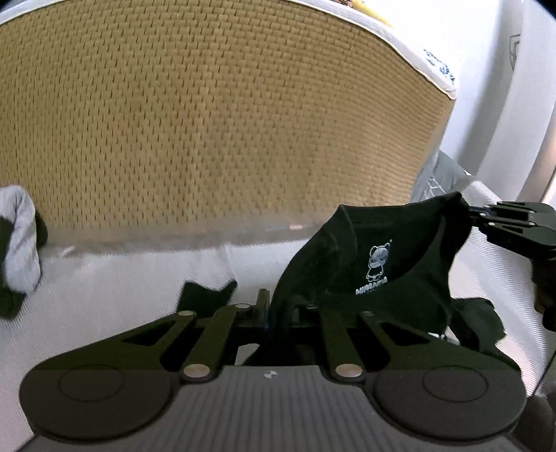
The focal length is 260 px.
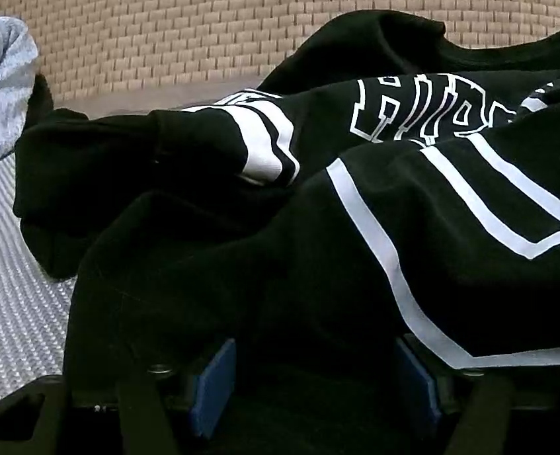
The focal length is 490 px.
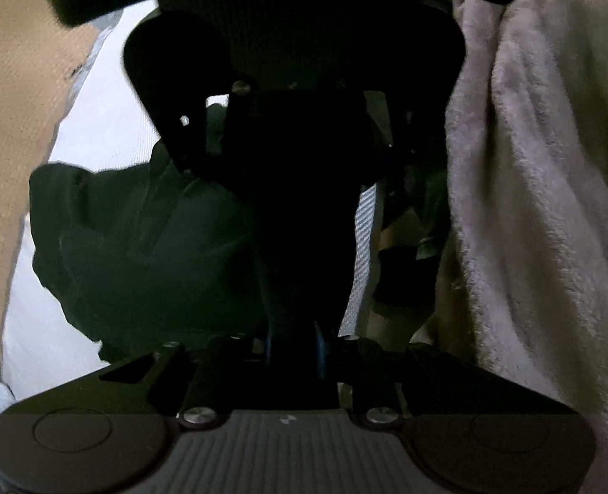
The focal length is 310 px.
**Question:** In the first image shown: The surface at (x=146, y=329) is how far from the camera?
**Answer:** 76 millimetres

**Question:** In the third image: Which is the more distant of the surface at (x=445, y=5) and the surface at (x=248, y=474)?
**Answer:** the surface at (x=445, y=5)

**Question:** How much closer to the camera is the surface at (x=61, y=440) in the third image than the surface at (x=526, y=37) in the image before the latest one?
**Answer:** 365 millimetres

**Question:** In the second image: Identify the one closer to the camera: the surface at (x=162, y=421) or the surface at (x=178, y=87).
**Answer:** the surface at (x=162, y=421)

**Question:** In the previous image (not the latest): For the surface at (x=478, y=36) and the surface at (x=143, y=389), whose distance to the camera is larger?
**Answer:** the surface at (x=478, y=36)

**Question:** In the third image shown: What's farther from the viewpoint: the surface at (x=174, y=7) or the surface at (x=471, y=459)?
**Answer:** the surface at (x=174, y=7)

